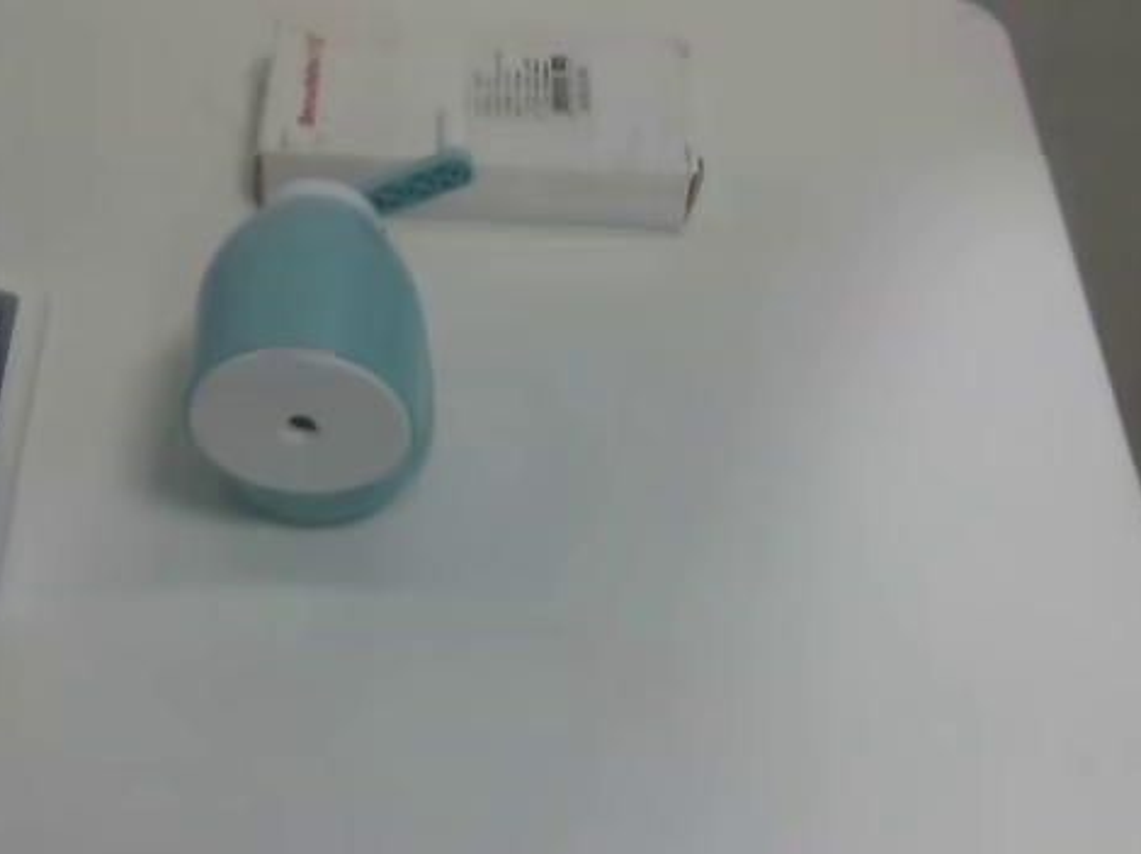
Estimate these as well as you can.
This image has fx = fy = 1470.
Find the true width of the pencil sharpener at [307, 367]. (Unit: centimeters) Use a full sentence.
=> The physical width of the pencil sharpener at [307, 367] comes out to 6.4 centimeters.
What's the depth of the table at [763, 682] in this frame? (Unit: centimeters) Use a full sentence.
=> The table at [763, 682] lies at roughly 43.5 centimeters from the camera.
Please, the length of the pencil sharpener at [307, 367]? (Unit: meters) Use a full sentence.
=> From one end to the other, the pencil sharpener at [307, 367] is roughly 0.100 meters.
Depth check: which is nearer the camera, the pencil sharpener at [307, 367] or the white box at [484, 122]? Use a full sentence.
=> Measured from the camera, the closer of the pencil sharpener at [307, 367] and the white box at [484, 122] is the pencil sharpener.
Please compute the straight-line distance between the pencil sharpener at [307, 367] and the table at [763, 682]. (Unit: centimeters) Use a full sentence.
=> The segment joining the pencil sharpener at [307, 367] and the table at [763, 682] has a length of 16.0 centimeters.
